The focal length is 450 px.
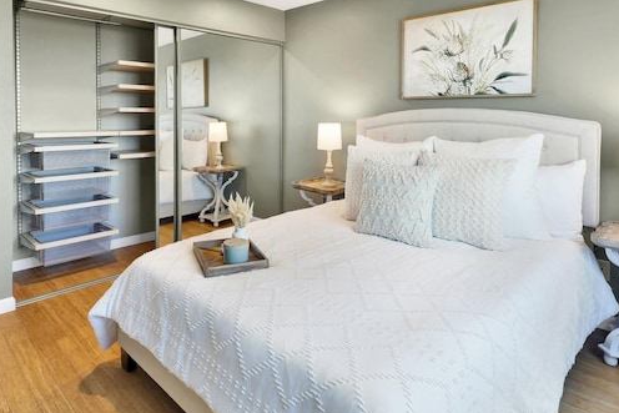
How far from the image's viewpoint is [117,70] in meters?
3.74

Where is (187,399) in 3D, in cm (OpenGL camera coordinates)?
(-49, -77, -182)

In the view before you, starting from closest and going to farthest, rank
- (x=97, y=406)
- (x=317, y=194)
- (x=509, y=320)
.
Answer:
1. (x=509, y=320)
2. (x=97, y=406)
3. (x=317, y=194)

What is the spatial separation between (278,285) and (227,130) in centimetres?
258

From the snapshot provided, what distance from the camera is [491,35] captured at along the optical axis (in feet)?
10.3

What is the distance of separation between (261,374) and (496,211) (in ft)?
5.09

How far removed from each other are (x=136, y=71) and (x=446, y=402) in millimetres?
3562

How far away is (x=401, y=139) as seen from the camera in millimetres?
3550

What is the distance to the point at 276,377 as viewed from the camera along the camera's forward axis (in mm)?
1374

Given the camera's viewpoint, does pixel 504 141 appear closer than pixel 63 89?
Yes

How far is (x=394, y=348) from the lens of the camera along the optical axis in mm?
1361

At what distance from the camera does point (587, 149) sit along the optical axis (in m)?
2.73

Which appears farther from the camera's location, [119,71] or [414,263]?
[119,71]

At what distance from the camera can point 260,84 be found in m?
4.42

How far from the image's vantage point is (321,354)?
134 centimetres

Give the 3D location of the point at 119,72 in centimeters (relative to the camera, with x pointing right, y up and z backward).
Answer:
(-165, 116, -377)

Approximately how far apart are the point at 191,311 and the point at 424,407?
0.93 meters

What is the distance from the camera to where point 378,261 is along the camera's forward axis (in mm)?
2130

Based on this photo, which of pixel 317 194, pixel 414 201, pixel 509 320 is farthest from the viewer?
pixel 317 194

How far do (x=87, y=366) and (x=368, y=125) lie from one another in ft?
8.74

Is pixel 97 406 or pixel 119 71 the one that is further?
pixel 119 71

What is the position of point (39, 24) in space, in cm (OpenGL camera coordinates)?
(-211, 142, -333)

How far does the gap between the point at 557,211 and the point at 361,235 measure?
1132 mm
